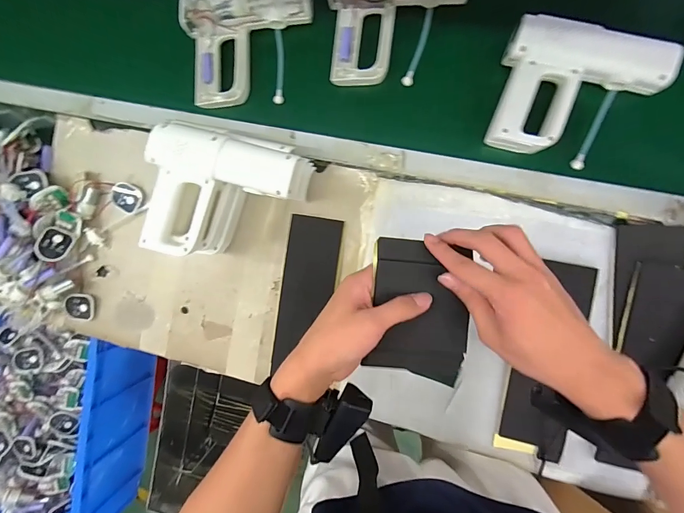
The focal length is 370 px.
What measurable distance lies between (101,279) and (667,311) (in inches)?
36.45

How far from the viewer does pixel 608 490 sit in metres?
0.531

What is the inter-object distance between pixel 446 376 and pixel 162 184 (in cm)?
53.2

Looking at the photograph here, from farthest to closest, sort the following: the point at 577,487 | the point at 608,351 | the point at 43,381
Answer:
the point at 43,381, the point at 577,487, the point at 608,351

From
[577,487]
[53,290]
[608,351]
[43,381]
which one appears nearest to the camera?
[608,351]

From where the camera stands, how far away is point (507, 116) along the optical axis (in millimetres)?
543

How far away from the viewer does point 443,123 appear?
2.543 ft

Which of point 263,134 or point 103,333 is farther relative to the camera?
point 103,333

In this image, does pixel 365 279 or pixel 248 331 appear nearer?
pixel 365 279

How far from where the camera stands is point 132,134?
2.185 ft

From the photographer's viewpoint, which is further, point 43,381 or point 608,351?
point 43,381

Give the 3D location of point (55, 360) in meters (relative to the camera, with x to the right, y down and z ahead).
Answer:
(-0.653, 0.236, 0.821)

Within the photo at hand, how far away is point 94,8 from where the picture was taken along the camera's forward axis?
1251 millimetres

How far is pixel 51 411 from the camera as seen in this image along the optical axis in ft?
2.714

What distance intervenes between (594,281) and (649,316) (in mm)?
83

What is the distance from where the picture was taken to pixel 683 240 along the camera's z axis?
0.541 metres

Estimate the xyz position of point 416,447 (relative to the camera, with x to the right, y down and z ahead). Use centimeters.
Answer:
(11.6, 30.2, 59.6)

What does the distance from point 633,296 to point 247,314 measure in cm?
61.0

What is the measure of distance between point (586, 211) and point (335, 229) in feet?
1.278

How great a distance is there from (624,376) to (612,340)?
1.161 feet

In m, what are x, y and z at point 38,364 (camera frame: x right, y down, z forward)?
(-0.686, 0.242, 0.812)

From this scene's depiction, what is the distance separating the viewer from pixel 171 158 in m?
0.497

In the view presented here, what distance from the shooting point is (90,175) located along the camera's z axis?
64.7 centimetres
